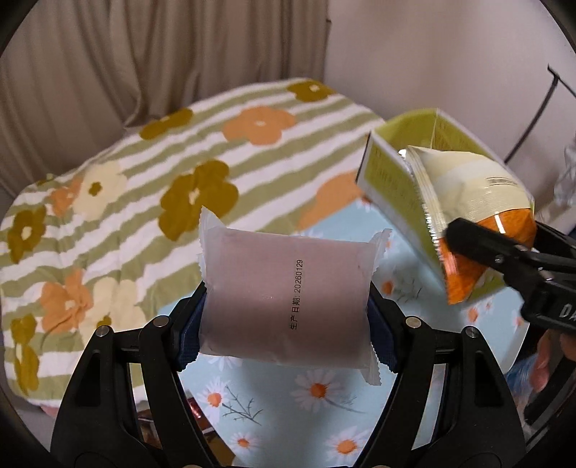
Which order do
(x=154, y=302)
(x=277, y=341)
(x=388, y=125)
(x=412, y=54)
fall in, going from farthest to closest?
(x=412, y=54), (x=154, y=302), (x=388, y=125), (x=277, y=341)

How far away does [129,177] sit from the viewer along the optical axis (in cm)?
67.4

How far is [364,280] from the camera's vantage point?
90 mm

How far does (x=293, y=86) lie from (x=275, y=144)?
535mm

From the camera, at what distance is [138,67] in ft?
2.186

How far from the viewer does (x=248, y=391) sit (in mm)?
216

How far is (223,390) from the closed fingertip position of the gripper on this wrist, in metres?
0.217

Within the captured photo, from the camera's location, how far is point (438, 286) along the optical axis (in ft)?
0.960

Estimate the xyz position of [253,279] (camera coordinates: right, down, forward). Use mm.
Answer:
(-14, 24, 86)

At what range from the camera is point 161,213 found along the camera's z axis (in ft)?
1.911

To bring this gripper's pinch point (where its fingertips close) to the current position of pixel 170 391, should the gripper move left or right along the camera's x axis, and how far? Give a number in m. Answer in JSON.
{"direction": "left", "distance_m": 0.030}

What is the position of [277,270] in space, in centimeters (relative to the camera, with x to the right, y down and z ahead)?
(-0.5, 2.0, 8.8)

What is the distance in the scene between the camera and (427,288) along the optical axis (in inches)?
11.50

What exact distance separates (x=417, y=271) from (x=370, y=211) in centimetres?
13.9

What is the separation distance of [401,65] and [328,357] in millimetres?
1176

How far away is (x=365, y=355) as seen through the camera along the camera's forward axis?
8.0 cm

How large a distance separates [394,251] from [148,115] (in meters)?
1.264

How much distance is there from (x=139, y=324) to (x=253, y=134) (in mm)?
732

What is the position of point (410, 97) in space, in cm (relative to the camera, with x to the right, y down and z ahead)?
(58.8, -59.5, 83.6)

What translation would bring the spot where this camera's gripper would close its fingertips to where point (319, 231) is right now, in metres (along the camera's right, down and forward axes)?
(0.051, -0.017, 0.235)

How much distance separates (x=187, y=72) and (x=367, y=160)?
3.694 ft

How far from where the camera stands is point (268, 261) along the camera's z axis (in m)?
0.090

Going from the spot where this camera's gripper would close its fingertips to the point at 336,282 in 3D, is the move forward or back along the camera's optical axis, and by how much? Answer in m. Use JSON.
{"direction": "back", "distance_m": 0.044}

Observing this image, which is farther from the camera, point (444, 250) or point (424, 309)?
point (424, 309)

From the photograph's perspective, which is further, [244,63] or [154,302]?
[244,63]

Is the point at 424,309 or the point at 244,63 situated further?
the point at 244,63

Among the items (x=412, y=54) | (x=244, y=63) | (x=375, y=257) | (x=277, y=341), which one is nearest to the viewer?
(x=277, y=341)
